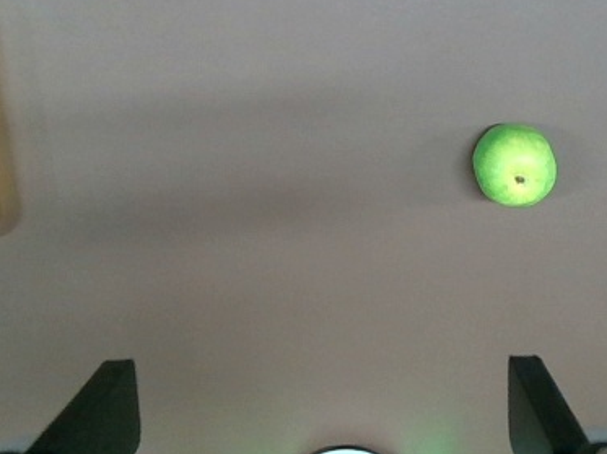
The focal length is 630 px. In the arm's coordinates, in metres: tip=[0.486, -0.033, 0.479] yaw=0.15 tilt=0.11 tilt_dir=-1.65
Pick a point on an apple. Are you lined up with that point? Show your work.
Apple: at (515, 163)
Going straight down, the gripper lands at: (361, 93)
Error right in the image ≈ 0.143 m
Error up in the image ≈ -0.058 m
Image right, in the arm's axes = (cos(yaw), sin(yaw)) = (cos(0.15), sin(0.15)) = (0.989, 0.149)
Image up, in the arm's axes = (-sin(yaw), cos(yaw)) = (-0.149, 0.989)
Move = error right × image right + error up × image up = 0.143 × (0.989, 0.149) + (-0.058) × (-0.149, 0.989) = (0.150, -0.036) m
New position = tip + move = (0.486, -0.033) + (0.150, -0.036) = (0.636, -0.069) m
Length of the move = √(0.150² + (-0.036)²) = 0.154 m
Lined up (within 0.02 m)? 0.154 ≥ 0.02, so no
